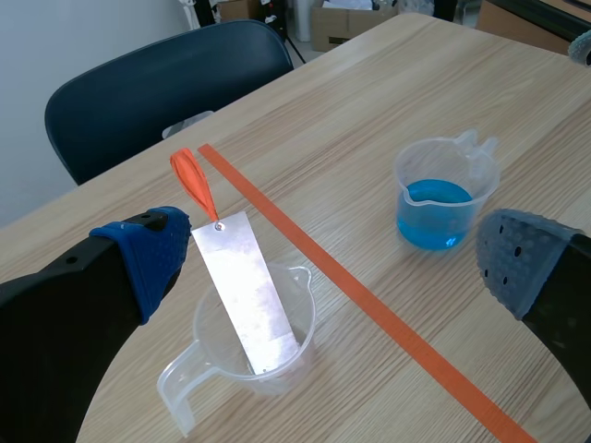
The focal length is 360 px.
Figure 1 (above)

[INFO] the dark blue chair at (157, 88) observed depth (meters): 0.632
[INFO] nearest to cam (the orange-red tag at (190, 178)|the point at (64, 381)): point at (64, 381)
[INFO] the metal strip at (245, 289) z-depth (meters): 0.294
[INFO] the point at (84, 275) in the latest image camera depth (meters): 0.075
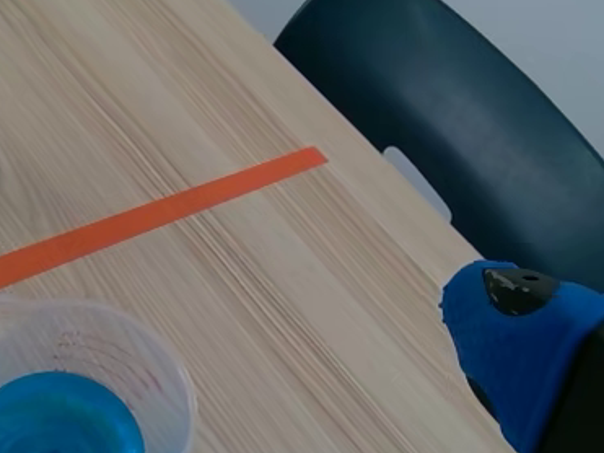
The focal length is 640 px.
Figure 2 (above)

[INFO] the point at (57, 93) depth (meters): 0.454
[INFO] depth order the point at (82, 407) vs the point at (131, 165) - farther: point at (131, 165)
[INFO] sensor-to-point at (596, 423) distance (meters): 0.085
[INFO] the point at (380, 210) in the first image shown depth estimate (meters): 0.425
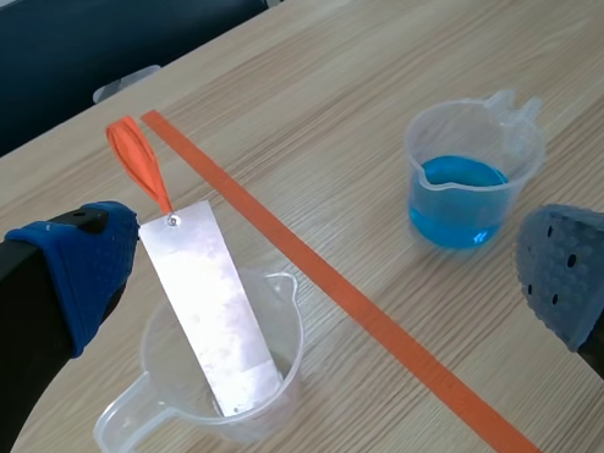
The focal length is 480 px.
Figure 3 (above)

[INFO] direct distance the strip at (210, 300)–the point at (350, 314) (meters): 0.118
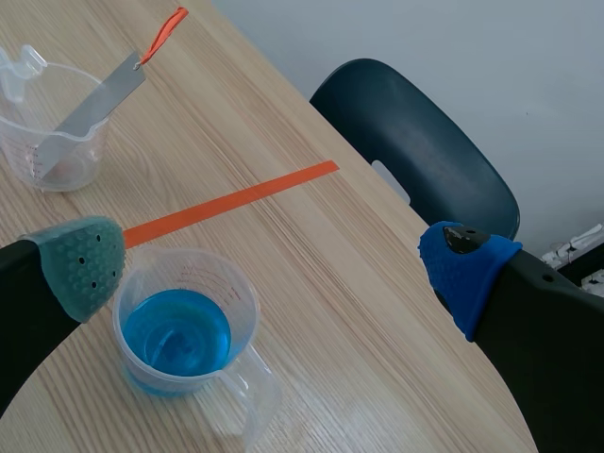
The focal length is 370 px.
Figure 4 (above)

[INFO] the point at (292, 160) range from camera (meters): 0.508
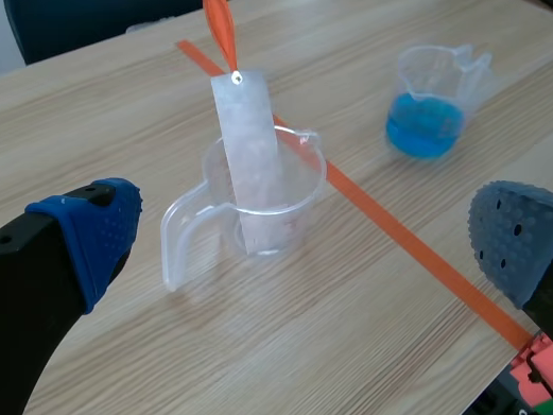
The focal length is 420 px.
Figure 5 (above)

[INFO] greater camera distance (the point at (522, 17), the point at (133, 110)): point at (522, 17)
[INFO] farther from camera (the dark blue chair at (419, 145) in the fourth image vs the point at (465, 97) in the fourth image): point at (465, 97) in the fourth image
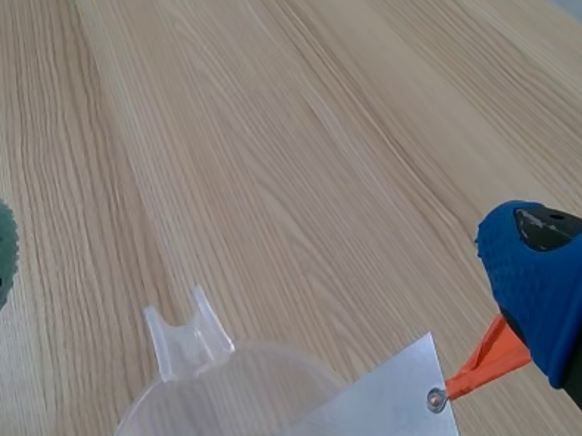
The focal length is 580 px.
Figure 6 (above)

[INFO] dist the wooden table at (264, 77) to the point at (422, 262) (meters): 0.210
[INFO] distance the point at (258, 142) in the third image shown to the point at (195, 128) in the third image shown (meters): 0.075
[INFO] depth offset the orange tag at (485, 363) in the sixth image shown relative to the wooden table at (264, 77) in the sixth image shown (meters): -0.307
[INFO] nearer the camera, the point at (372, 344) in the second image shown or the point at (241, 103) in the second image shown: point at (372, 344) in the second image shown
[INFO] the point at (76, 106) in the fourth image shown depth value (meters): 0.339
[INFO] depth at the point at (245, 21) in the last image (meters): 0.516
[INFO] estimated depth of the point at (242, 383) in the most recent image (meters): 0.232
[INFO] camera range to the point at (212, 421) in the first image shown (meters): 0.305
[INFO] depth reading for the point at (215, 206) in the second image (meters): 0.449
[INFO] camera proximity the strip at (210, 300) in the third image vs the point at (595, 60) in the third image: strip at (210, 300) in the third image
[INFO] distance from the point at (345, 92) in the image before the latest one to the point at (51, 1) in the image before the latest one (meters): 0.447
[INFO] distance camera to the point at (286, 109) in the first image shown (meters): 0.574
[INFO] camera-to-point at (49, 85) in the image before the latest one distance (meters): 0.497
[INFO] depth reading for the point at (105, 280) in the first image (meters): 0.082
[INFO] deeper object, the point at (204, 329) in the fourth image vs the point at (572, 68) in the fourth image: point at (572, 68) in the fourth image
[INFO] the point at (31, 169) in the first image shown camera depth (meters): 1.100
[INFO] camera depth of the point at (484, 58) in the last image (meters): 0.461
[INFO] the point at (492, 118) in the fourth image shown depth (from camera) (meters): 1.186
